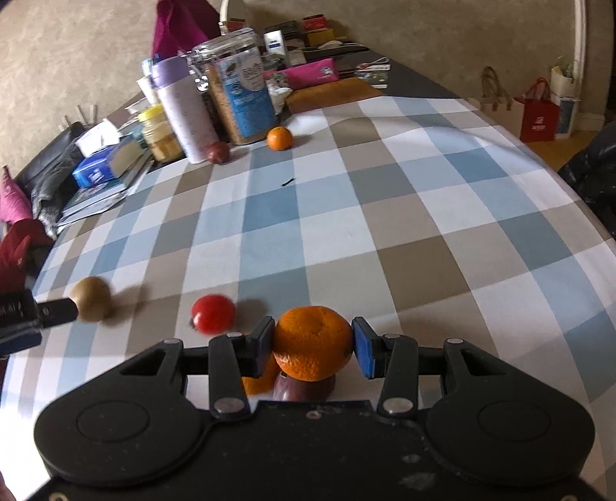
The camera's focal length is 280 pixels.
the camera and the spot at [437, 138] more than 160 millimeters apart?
yes
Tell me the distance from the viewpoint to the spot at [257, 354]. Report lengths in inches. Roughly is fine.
4 inches
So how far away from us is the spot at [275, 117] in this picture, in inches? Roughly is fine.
17 inches
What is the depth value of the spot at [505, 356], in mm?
160 millimeters
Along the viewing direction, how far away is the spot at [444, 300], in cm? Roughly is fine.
20 centimeters
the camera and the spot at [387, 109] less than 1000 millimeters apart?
yes
